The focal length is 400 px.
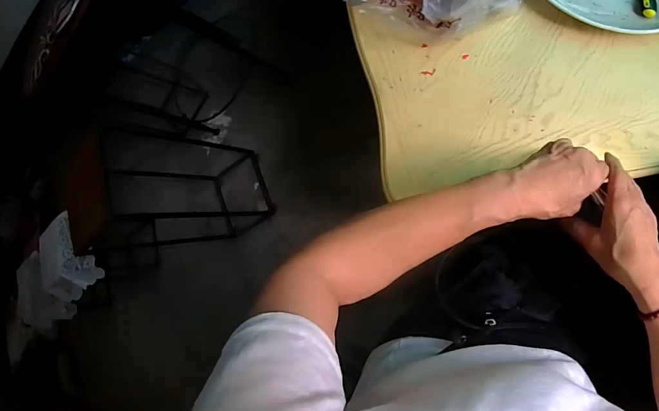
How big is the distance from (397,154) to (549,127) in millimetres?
236

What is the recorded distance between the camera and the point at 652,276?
251mm

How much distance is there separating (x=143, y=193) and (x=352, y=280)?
6.676ft

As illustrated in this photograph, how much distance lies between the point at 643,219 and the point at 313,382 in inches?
12.02

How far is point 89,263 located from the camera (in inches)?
65.25

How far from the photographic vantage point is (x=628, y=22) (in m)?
0.44

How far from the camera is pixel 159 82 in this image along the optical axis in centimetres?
219.4

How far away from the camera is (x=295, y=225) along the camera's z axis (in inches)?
63.60

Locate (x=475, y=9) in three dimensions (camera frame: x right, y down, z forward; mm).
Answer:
(186, -289, 494)

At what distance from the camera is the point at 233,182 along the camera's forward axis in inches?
71.16

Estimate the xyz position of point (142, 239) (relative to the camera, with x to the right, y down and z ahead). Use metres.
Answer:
(-1.101, 0.152, 2.129)

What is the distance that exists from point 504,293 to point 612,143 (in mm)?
318

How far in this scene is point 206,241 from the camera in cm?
193.2

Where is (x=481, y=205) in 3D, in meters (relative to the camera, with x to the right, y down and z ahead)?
(0.126, -0.001, 0.316)

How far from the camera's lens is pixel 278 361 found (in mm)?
225

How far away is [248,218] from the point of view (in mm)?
1764
